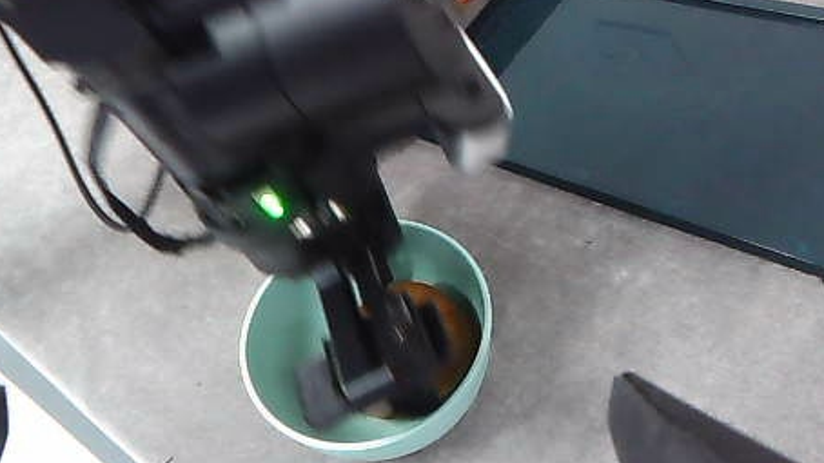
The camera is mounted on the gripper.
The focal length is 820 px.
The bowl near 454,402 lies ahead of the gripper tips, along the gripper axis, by 19 cm.
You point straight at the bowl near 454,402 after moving 6 cm to the right and 13 cm down.
